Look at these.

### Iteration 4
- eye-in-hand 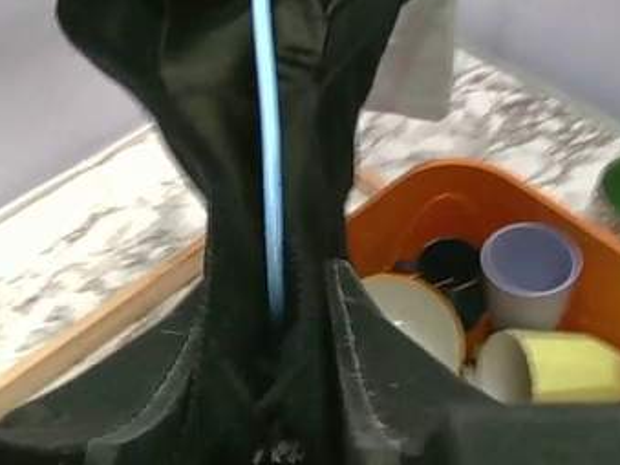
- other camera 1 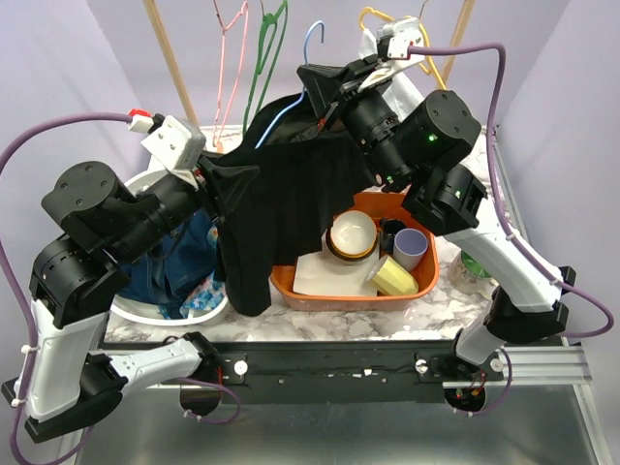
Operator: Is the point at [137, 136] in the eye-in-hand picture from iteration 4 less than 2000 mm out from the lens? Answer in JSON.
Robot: {"result": true}
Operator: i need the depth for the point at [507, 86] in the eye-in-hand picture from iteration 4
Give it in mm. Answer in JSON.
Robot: {"result_mm": 967}

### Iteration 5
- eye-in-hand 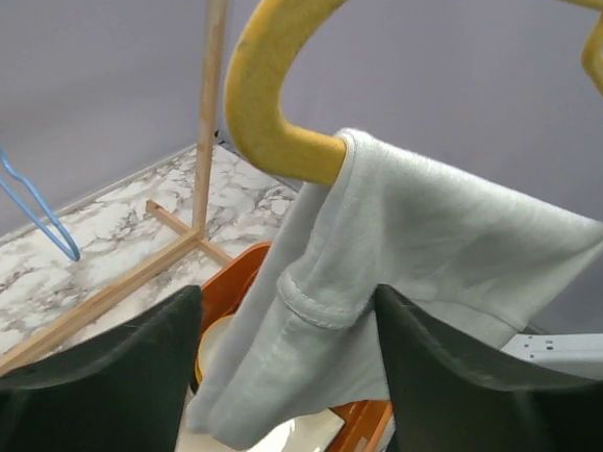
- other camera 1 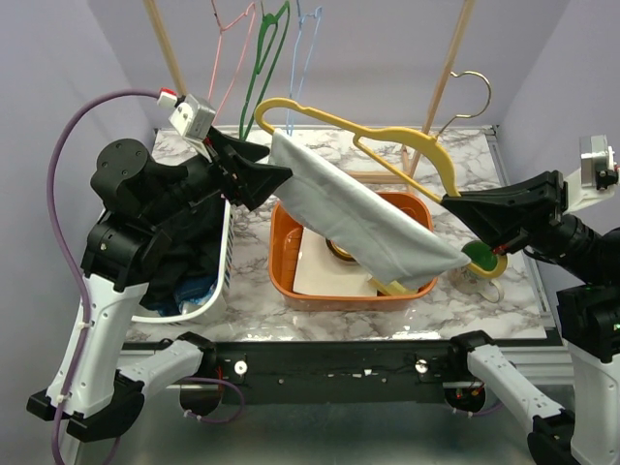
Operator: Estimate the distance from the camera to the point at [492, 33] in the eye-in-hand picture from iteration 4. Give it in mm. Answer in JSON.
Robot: {"result_mm": 1045}
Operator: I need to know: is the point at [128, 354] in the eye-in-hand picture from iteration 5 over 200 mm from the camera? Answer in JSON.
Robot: {"result": false}
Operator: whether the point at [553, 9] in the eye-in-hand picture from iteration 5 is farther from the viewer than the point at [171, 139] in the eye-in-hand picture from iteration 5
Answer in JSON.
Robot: {"result": false}
